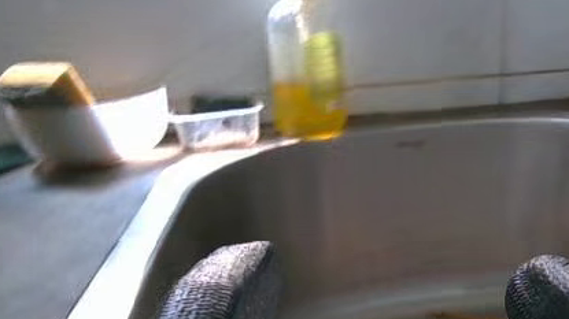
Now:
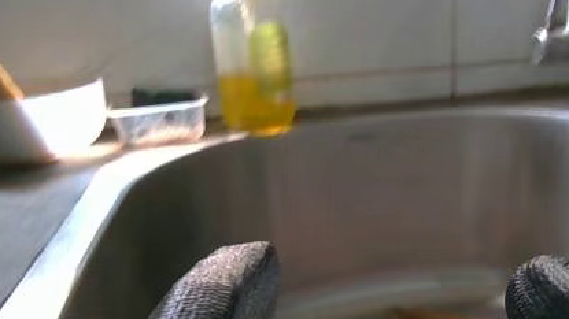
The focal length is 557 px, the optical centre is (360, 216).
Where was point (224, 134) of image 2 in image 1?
[277, 140]
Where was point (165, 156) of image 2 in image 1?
[222, 160]
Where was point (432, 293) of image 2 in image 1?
[476, 299]
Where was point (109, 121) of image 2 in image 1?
[170, 125]
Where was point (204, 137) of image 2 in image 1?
[259, 142]
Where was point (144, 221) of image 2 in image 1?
[203, 220]
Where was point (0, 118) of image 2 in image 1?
[75, 122]
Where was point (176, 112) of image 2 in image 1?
[233, 118]
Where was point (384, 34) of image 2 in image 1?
[434, 44]
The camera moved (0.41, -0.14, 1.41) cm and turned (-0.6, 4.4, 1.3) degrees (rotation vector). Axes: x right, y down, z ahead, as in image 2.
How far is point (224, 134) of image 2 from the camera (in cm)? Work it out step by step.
In image 1: (277, 140)
Lens distortion: small
Corrected for the turn = (277, 140) rotated by (0.6, -4.4, -1.3) degrees = (231, 135)
Disparity in x = 231 − 224 = 7 px, too small to triangulate
Depth by eye ≈ 51.3 cm
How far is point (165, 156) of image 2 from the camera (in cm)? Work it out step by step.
In image 1: (222, 160)
Lens distortion: small
Corrected for the turn = (222, 160) rotated by (0.6, -4.4, -1.3) degrees = (174, 156)
Disparity in x = 174 − 165 = 9 px, too small to triangulate
Depth by eye ≈ 46.4 cm
